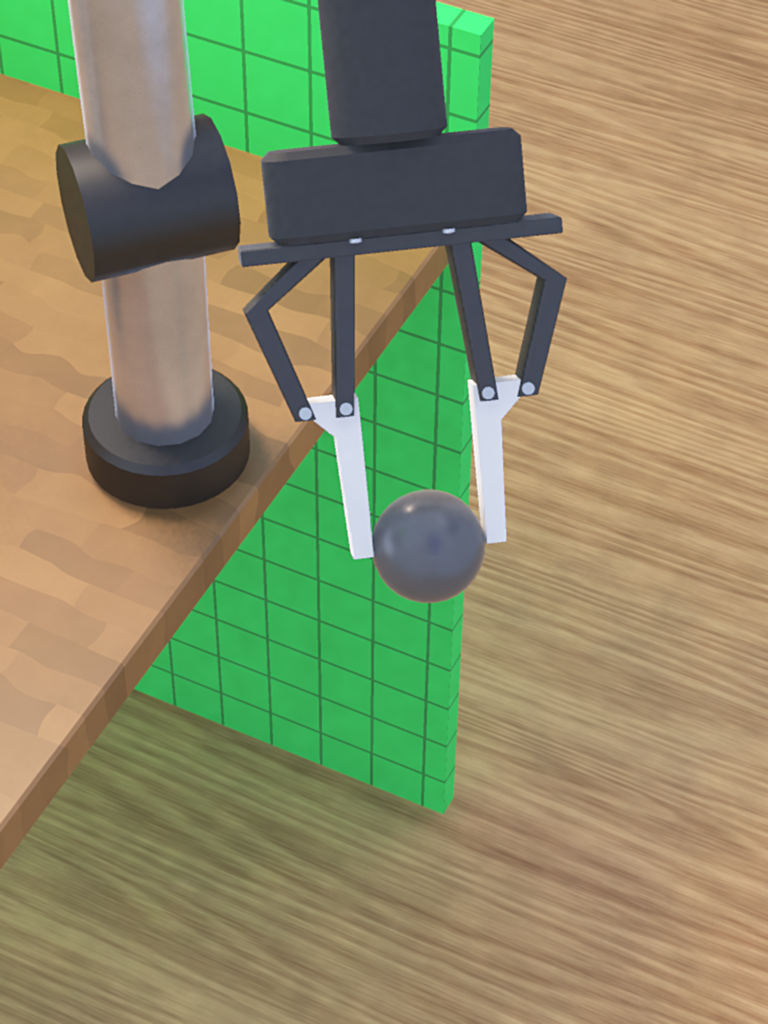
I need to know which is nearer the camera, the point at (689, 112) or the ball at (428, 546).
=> The ball at (428, 546).
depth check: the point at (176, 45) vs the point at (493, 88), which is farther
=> The point at (493, 88).
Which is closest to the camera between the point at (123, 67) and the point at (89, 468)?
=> The point at (123, 67).
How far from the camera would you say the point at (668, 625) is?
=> ~212 cm.
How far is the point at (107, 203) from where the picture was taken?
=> ~117 cm.
